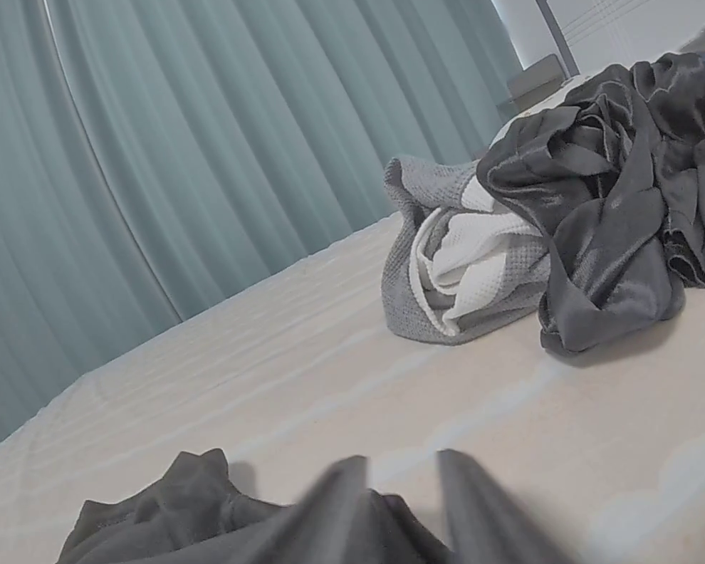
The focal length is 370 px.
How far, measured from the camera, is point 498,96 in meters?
1.34

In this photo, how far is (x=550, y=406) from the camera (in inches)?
5.03

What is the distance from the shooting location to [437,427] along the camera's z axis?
15.3cm

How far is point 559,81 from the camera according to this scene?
3.381ft

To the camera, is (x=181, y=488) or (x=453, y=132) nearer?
(x=181, y=488)

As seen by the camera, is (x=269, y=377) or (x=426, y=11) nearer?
(x=269, y=377)

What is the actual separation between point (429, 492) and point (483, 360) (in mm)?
80

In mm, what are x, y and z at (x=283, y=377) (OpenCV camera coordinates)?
(-56, 77, 293)

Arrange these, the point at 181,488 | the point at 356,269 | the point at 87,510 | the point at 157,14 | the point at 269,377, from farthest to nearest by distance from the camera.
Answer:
1. the point at 157,14
2. the point at 356,269
3. the point at 269,377
4. the point at 87,510
5. the point at 181,488

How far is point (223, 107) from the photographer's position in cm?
127.9

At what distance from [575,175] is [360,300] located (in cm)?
25.9

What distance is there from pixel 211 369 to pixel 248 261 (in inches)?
40.95

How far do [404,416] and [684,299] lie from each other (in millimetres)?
145

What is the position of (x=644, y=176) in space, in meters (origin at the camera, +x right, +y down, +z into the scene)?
(0.152, -0.054, 0.153)

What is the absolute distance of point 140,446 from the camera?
0.968ft

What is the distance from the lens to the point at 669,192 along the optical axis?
0.477 feet

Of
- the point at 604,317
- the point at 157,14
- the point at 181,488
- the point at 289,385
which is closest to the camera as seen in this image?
the point at 604,317

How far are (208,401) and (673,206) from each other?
37.6cm

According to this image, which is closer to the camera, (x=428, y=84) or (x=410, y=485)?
(x=410, y=485)

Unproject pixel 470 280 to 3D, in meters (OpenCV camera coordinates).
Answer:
(0.063, -0.001, 0.192)

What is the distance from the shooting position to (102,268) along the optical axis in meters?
1.40

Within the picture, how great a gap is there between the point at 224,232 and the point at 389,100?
2.641 feet

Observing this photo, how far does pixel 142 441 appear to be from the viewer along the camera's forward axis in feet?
1.01
